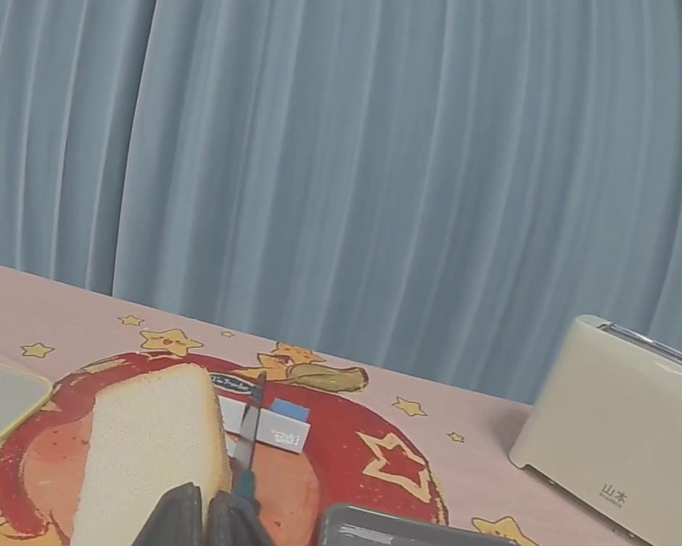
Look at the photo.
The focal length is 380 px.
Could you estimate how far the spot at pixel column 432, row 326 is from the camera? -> The spot at pixel column 432, row 326 sits about 1.063 metres away.
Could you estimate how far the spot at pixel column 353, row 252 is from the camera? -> The spot at pixel column 353, row 252 sits about 1.010 metres away.
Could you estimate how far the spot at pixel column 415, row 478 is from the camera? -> The spot at pixel column 415, row 478 sits about 0.313 metres away.
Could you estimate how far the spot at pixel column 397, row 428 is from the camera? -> The spot at pixel column 397, row 428 sits about 0.391 metres away.
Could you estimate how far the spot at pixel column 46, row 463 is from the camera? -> The spot at pixel column 46, row 463 sits about 0.183 metres away.
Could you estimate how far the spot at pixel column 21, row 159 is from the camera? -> The spot at pixel column 21, row 159 sits about 0.966 metres away.
